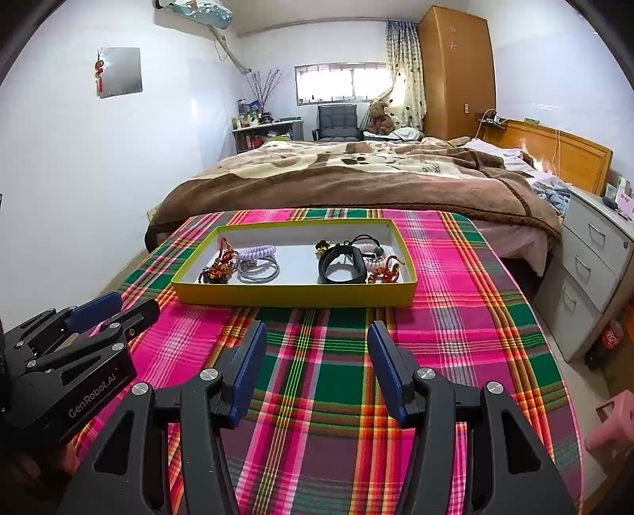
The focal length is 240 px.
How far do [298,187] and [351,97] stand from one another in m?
2.441

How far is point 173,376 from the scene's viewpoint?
186mm

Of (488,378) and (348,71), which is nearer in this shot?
(488,378)

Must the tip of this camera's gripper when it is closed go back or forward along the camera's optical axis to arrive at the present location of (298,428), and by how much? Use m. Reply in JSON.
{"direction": "forward", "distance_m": 0.021}

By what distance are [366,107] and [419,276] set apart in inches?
111.62

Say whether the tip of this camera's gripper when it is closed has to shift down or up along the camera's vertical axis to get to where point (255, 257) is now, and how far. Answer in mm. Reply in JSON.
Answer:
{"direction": "up", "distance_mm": 48}

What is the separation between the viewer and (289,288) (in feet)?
0.785

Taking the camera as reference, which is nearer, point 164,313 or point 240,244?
point 164,313

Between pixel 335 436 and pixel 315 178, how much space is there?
2.750 ft

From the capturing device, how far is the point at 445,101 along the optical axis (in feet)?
5.155

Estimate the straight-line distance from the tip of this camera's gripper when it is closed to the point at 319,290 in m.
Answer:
0.110

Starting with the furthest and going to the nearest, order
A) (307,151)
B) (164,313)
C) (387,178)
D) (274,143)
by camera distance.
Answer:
(274,143)
(307,151)
(387,178)
(164,313)

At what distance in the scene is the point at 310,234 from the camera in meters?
0.368

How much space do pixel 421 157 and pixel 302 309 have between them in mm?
1140

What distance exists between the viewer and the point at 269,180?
2.736 feet

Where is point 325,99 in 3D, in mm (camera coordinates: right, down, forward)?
(126, -2020, 2468)

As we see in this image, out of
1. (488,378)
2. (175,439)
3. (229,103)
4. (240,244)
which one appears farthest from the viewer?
(229,103)

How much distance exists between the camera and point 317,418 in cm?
15.6

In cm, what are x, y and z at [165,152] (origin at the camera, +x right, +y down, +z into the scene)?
(-114.4, -86.7, 146.6)

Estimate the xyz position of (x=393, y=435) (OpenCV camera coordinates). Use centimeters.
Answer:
(5.6, 12.1, 13.8)

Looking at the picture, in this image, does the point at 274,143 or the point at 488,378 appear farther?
the point at 274,143

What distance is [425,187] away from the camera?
0.750 m

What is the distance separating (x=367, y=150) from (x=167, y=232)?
1.140 m

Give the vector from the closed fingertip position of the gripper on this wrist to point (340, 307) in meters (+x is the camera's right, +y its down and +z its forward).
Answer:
(0.025, 0.007, 0.122)

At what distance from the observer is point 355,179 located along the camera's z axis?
83.2cm

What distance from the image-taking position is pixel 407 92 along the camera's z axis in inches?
83.23

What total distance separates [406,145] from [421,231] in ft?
3.794
